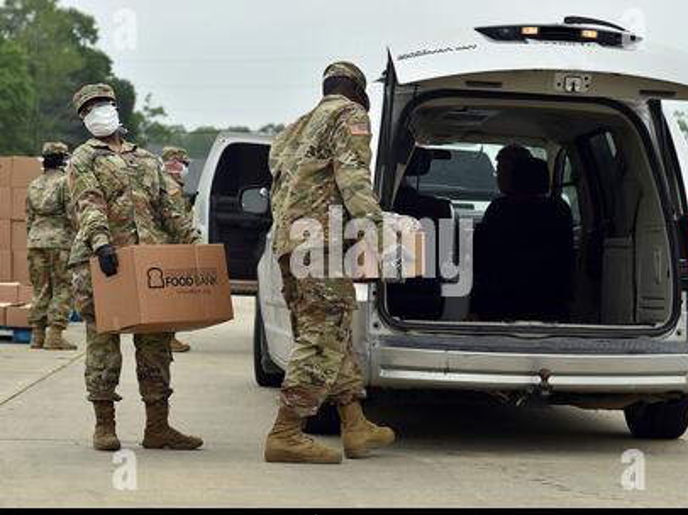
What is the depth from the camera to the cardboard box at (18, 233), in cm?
1767.2
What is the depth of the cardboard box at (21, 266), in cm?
1779.7
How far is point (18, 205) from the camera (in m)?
17.562
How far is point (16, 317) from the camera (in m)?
14.445
